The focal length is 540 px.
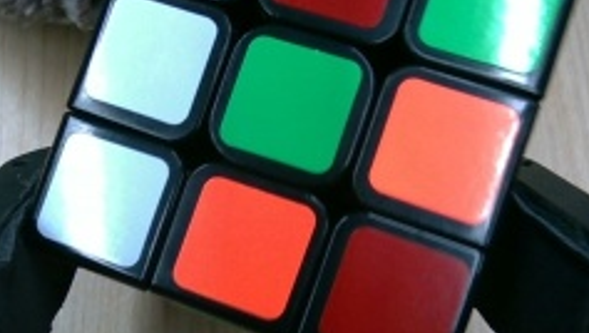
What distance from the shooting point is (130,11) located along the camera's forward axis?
65mm

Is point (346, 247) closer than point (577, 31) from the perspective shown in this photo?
Yes

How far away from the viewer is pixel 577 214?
72mm

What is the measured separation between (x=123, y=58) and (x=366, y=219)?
0.04 metres

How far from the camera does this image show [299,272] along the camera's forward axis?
0.06 meters

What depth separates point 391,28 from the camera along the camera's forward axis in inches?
2.48

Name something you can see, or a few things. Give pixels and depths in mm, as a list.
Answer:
- cube (296, 108): 63 mm

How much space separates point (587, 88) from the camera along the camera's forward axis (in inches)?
5.69

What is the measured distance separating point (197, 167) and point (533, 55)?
0.04m

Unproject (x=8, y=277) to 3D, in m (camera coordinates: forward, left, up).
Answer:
(0.060, 0.034, -0.013)

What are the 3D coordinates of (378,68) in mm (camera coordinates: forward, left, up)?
(64, -9, 11)

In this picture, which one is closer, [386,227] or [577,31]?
[386,227]

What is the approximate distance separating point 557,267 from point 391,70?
0.106ft

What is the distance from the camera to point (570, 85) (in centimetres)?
14.4

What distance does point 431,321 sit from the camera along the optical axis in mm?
61

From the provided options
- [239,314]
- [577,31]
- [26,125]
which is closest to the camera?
[239,314]

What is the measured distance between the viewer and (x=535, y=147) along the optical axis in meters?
0.14
